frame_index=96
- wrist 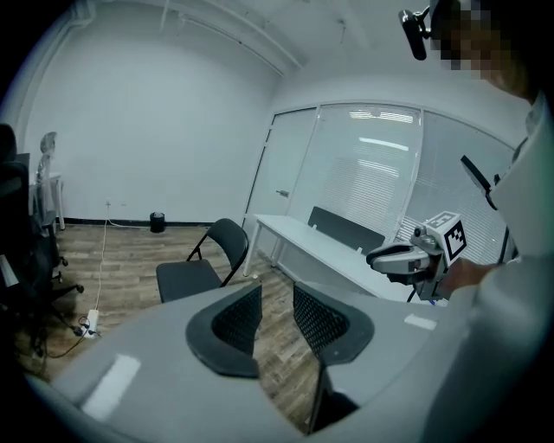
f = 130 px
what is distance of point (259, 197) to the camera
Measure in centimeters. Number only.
225
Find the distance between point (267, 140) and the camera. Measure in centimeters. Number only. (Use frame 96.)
216
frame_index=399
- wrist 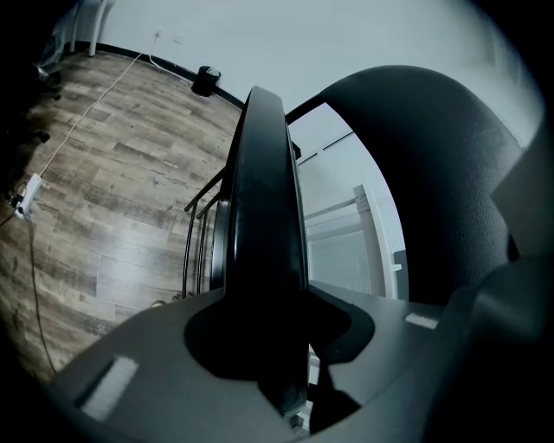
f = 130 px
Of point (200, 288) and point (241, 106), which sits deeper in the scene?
point (241, 106)
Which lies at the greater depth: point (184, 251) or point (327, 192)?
point (327, 192)
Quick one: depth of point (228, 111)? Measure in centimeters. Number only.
111
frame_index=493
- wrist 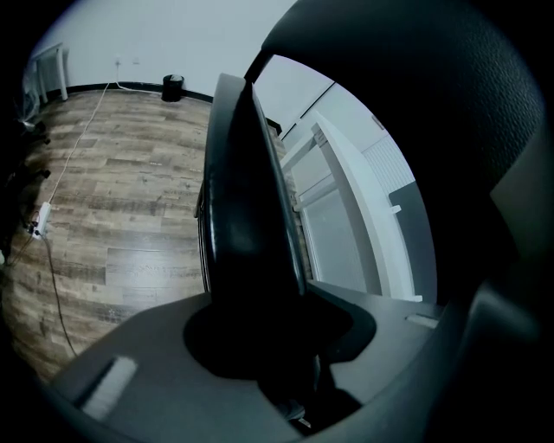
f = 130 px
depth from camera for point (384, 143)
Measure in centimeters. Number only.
66
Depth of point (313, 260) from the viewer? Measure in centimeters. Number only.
111
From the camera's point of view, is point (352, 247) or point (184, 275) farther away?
point (352, 247)
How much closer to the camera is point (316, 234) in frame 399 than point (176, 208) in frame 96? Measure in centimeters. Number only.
61
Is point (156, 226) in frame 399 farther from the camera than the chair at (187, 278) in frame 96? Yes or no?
no
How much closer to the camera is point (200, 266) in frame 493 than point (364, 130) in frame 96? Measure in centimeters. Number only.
42
